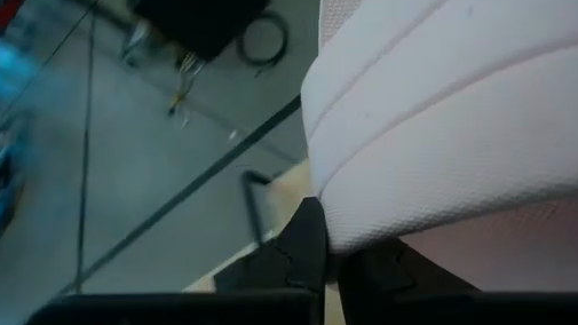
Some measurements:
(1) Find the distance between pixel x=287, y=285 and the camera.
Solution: approx. 6.0 centimetres
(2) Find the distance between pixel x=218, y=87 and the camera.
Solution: approx. 234.2 centimetres
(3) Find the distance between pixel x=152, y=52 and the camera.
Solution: approx. 302.4 centimetres
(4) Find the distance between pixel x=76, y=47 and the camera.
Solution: approx. 400.6 centimetres
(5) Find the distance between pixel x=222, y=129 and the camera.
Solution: approx. 217.3 centimetres
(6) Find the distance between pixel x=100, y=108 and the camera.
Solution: approx. 327.4 centimetres
